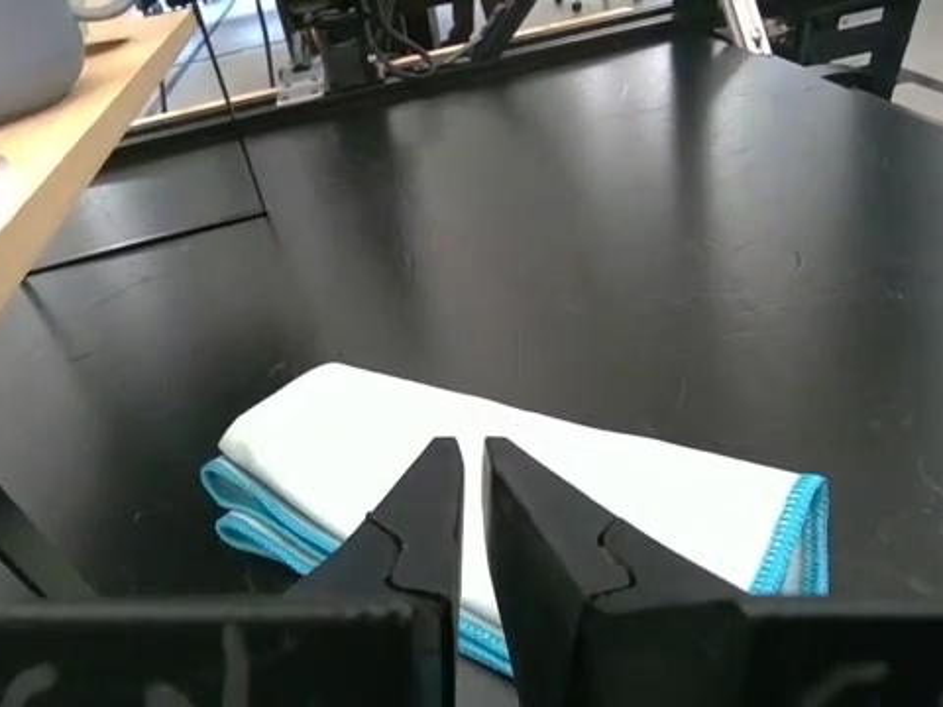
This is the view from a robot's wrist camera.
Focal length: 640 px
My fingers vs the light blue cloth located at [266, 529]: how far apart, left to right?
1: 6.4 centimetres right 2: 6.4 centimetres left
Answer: 2
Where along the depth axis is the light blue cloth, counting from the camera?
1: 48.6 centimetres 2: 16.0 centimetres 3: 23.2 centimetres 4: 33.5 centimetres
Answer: 3
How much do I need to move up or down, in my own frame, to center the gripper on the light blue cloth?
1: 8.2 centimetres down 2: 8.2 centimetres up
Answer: 1
